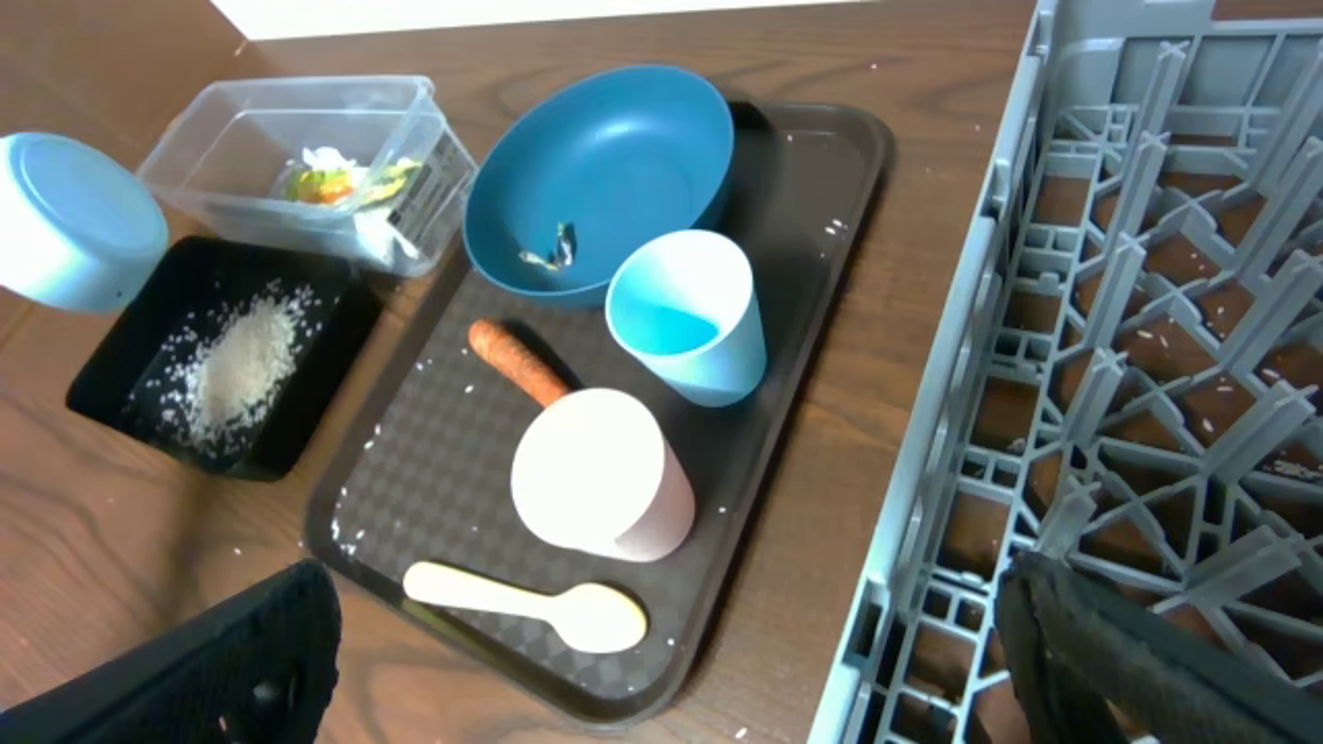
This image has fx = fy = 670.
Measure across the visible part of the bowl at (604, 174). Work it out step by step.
True size ~ 20.1 cm
Opposite edges: (478, 269), (722, 97)
Size in pixels = sqrt((722 - 478)**2 + (269 - 97)**2) = 299 px
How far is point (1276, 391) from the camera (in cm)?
22.3
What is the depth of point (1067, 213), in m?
0.364
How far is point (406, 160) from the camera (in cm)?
50.1
